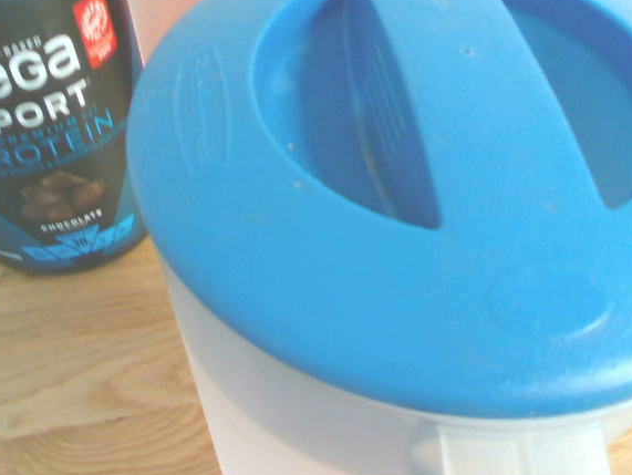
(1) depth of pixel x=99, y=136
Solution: ~342 millimeters.
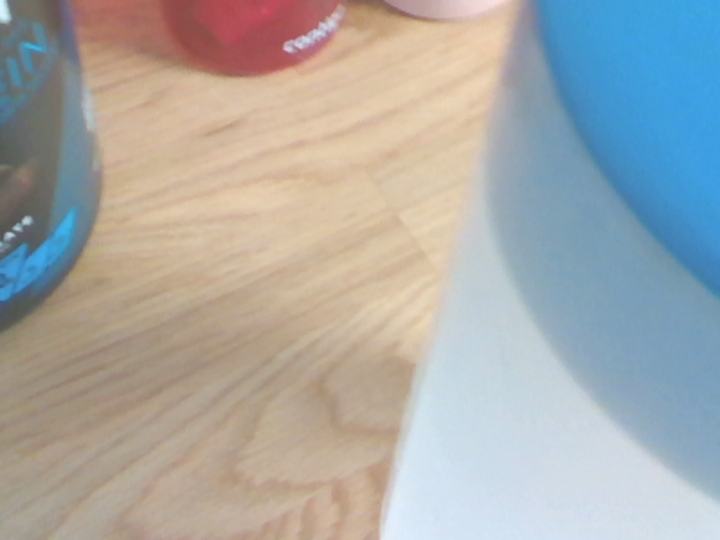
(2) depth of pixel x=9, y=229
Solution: ~316 millimeters.
